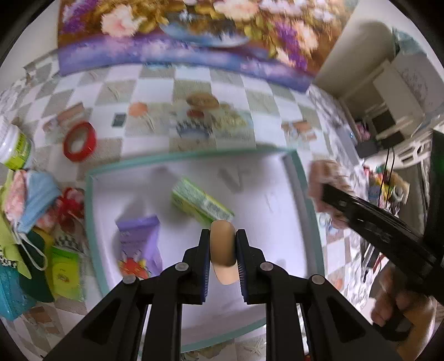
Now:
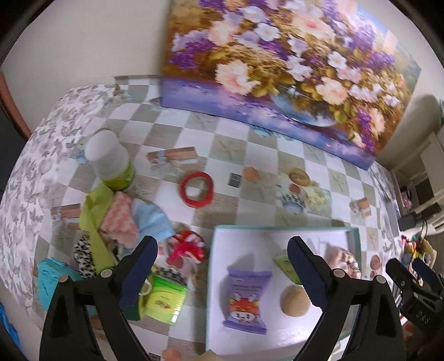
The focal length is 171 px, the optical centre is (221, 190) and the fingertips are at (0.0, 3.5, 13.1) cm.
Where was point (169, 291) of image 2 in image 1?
[63, 261]
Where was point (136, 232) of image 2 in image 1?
[23, 203]
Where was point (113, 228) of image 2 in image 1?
[9, 206]
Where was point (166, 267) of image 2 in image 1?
[63, 235]
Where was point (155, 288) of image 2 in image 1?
[53, 260]
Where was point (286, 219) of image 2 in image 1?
[184, 148]
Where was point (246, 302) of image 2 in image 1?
[133, 263]
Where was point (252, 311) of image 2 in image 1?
[141, 275]
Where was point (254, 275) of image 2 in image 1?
[141, 225]
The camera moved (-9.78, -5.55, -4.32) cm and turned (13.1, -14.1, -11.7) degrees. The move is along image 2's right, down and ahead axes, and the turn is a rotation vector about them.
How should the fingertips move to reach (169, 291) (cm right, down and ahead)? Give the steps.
Match in image 1: (63, 261)
Lens distortion: too large to triangulate
Depth: about 18.7 cm
Right of the camera: about -6.8 cm
Down from the camera: about 13.1 cm
Offset = (right, down, depth) - fingertips = (-6.8, 13.1, 18.7) - (0.0, 3.5, 13.1) = (-6.8, 9.6, 5.6) cm
Between the fingers? no
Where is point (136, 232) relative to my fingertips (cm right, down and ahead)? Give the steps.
Match in image 1: (23, 203)
Lens distortion: too large to triangulate
Depth: about 18.4 cm
Right of the camera: about -10.3 cm
Down from the camera: about 5.1 cm
Offset = (right, down, depth) - fingertips = (-10.3, 5.1, 18.4) - (0.0, 3.5, 13.1) = (-10.3, 1.6, 5.3) cm
Between the fingers? no
